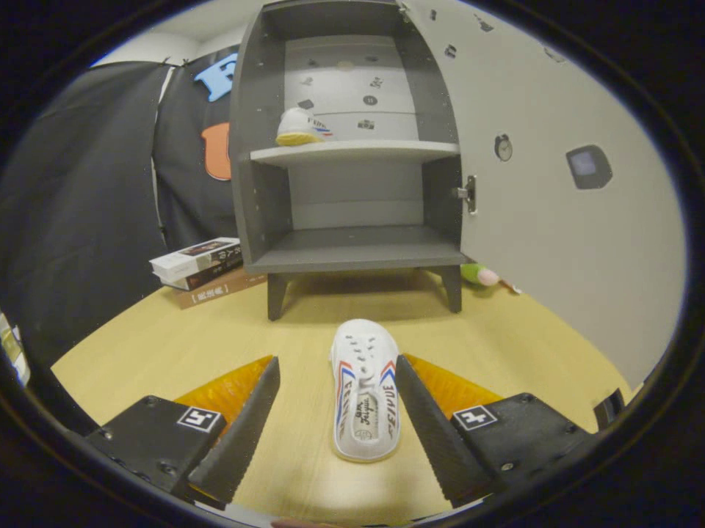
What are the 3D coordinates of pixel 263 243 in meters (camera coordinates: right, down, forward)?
(-0.162, -0.044, 0.409)

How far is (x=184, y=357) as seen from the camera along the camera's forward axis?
0.930ft

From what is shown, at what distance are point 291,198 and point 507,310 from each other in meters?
0.594

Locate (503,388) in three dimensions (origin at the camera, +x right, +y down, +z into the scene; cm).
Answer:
(20.2, 18.2, 21.4)

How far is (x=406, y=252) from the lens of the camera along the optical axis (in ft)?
1.246

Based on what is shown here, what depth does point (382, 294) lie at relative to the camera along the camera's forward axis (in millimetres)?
514

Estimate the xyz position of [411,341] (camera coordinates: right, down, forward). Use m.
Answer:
(0.094, 0.138, 0.344)

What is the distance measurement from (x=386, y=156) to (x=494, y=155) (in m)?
0.247

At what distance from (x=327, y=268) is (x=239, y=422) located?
0.300m

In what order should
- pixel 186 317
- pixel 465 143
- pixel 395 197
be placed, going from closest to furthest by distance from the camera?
pixel 465 143 < pixel 186 317 < pixel 395 197

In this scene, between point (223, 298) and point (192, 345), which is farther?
point (223, 298)

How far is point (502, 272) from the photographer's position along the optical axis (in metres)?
0.243

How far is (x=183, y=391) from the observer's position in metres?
0.210

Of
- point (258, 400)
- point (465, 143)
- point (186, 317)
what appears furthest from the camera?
point (186, 317)

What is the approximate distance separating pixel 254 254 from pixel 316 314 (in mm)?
174

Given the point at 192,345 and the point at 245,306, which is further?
the point at 245,306

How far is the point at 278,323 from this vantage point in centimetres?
40.7

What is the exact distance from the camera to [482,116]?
0.204 meters

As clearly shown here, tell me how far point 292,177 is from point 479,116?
477mm

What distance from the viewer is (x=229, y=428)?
0.197 feet

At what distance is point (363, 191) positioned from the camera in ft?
1.890

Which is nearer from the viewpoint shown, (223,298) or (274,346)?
(274,346)

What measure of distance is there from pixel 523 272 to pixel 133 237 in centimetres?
116.0
